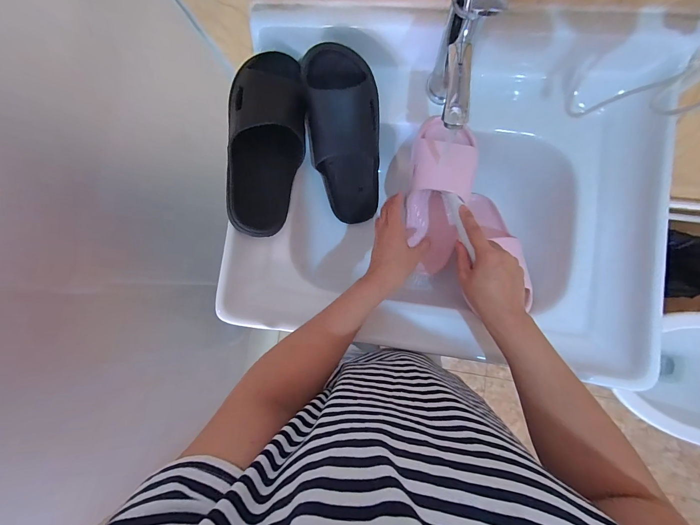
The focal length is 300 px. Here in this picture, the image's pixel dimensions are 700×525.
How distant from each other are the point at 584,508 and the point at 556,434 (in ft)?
0.470

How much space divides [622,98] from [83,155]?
76.3cm

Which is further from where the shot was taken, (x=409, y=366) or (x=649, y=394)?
(x=649, y=394)

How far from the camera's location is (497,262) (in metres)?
0.369

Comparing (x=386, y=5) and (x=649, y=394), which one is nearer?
(x=386, y=5)

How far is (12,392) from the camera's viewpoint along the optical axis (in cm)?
38.1

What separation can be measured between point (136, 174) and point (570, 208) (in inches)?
28.43

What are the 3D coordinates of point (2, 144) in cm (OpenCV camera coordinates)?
(-36.9, -12.5, 32.2)

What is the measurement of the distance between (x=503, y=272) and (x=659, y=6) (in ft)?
1.264

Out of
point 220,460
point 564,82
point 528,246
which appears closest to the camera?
point 220,460

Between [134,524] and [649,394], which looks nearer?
[134,524]

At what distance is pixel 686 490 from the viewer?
1162 mm

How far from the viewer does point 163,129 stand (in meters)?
0.555

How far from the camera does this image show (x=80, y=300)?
0.458m

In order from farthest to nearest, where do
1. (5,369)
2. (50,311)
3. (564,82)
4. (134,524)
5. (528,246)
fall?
(528,246)
(564,82)
(50,311)
(5,369)
(134,524)

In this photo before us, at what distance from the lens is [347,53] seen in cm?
43.6

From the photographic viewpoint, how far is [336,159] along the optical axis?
52.8 cm

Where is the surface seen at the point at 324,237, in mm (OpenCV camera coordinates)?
(-47, -46, 565)

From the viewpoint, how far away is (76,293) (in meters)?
0.448

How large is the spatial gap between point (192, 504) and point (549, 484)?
23.6 cm

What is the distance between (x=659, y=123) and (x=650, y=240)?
155 mm

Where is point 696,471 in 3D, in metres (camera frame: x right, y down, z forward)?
(1.339, 0.806, 1.172)

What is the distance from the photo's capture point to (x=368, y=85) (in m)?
0.457
